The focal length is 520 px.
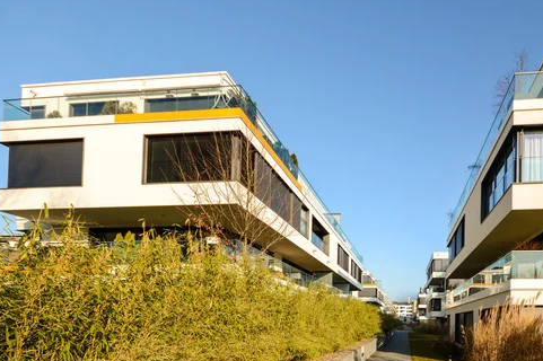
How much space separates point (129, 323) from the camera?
12.8 feet

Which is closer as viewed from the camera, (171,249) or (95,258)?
(95,258)

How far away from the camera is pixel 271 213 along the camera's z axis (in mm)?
19691

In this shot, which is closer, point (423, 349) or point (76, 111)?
point (76, 111)

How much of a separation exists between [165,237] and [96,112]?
1413 cm

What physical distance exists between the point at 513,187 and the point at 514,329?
586 cm

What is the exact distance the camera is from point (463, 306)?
23614mm

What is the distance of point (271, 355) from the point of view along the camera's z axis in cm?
760

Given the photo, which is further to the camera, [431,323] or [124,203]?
[431,323]

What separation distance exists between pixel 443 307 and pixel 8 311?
145ft

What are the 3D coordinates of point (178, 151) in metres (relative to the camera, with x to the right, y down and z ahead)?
(-3.09, -0.96, 17.59)

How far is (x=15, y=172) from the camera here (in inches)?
741

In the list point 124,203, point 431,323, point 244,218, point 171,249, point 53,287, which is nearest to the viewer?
point 53,287

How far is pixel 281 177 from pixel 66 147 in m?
8.47

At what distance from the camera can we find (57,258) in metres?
3.67

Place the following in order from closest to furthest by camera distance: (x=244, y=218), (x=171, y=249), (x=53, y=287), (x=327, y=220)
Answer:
(x=53, y=287), (x=171, y=249), (x=244, y=218), (x=327, y=220)

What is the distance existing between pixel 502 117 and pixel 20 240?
16.7m

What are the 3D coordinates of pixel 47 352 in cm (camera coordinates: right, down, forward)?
(-146, 112, 342)

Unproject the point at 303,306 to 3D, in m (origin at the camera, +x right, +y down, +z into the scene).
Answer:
(0.63, 2.52, 10.32)

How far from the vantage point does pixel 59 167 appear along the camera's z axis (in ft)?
60.7

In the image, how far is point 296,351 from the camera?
9336 millimetres

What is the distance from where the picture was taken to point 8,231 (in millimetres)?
3703

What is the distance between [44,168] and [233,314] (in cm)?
1441
